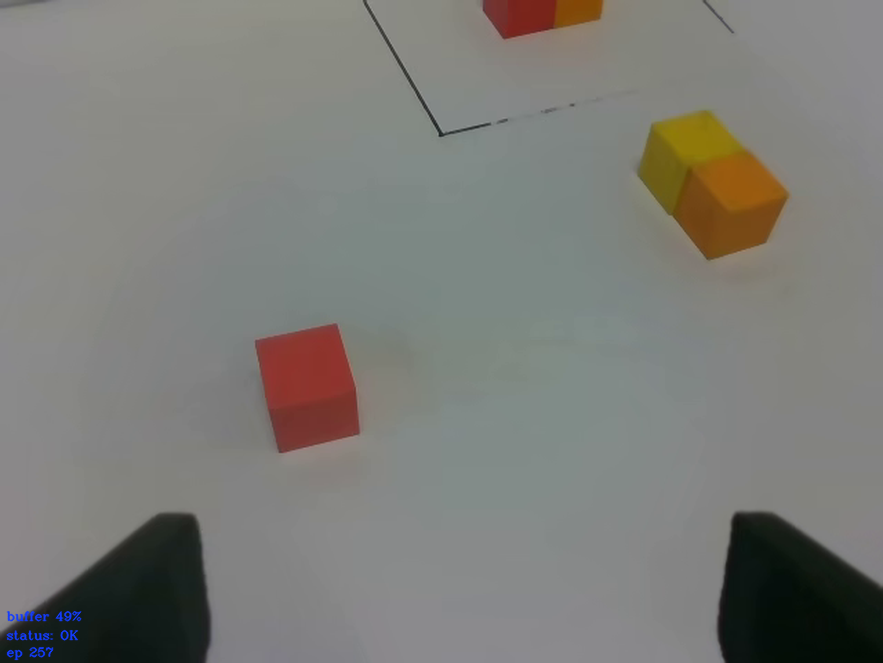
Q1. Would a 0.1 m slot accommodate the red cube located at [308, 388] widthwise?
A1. yes

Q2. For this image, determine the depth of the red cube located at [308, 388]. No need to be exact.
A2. about 0.38 m

